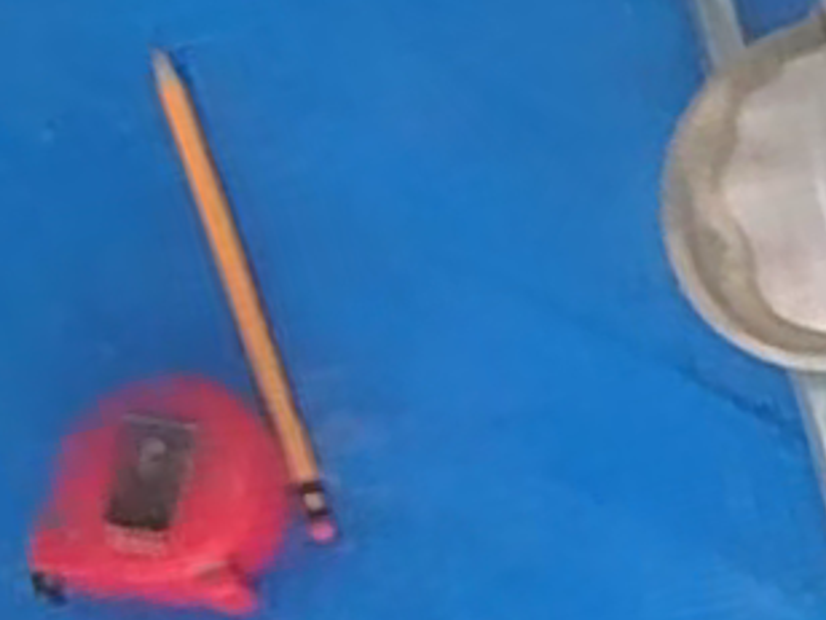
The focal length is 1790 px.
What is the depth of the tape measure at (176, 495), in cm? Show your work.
Edges: (35, 517), (292, 517)
True span parallel to the image plane ≈ 7.4 cm
Apparent span = 292 - 35 = 257 px
Distance from the camera = focal length * true span / apparent span = 1790 * 7.4 / 257 = 51.5 cm
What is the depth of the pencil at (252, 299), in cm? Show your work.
Edges: (156, 49), (326, 541)
True span parallel to the image plane ≈ 16.0 cm
Apparent span = sqrt((326 - 156)^2 + (541 - 49)^2) = 521 px
Distance from the camera = focal length * true span / apparent span = 1790 * 16.0 / 521 = 55.0 cm
